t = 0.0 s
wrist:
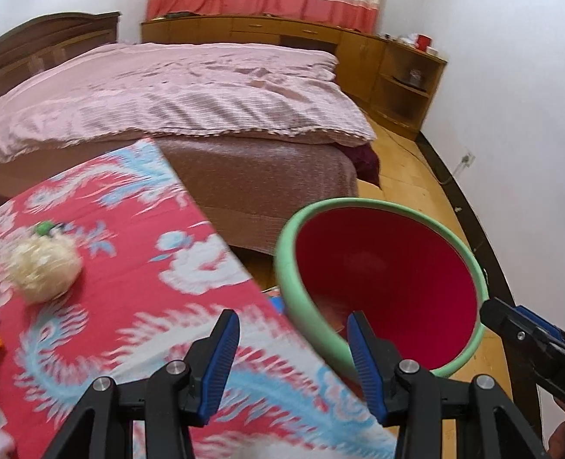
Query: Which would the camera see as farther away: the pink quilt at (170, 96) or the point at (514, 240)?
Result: the point at (514, 240)
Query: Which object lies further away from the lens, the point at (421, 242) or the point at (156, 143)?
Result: the point at (156, 143)
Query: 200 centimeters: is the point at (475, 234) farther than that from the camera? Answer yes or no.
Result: no
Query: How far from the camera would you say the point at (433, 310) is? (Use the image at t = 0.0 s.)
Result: 31.7 centimeters
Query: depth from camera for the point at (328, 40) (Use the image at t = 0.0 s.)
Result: 218.5 centimeters
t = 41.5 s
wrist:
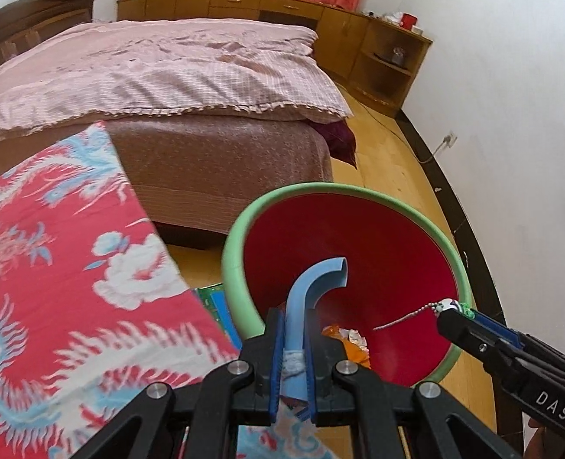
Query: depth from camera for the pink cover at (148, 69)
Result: 52.8 centimeters
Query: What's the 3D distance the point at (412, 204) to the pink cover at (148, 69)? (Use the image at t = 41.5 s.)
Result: 125.3 centimeters
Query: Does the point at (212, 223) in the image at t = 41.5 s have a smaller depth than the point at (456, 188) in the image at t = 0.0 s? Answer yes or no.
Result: yes
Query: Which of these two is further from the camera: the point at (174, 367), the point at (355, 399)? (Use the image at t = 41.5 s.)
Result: the point at (174, 367)
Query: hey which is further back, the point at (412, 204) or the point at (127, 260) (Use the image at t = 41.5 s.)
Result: the point at (412, 204)
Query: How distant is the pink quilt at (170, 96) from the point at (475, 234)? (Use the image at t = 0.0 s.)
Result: 144.7 centimeters
